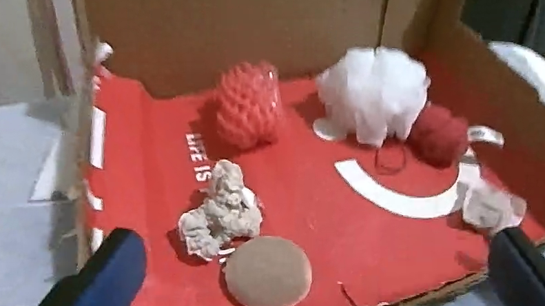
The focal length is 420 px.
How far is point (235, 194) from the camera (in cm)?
25.3
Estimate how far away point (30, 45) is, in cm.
108.1
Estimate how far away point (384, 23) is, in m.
0.426
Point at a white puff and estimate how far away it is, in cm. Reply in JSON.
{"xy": [374, 85], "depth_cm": 34.6}
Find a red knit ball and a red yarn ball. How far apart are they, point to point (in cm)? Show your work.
Red knit ball: at (245, 113), depth ≈ 31.6 cm
Red yarn ball: at (438, 137), depth ≈ 34.9 cm
Difference in the image plane ≈ 15.9 cm
Depth difference = 34.9 - 31.6 = 3.3 cm
Distance = √(difference in the image plane² + depth difference²) = √(15.9² + 3.3²) = 16.2 cm
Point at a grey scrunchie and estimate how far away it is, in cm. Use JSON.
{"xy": [221, 208], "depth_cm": 25.2}
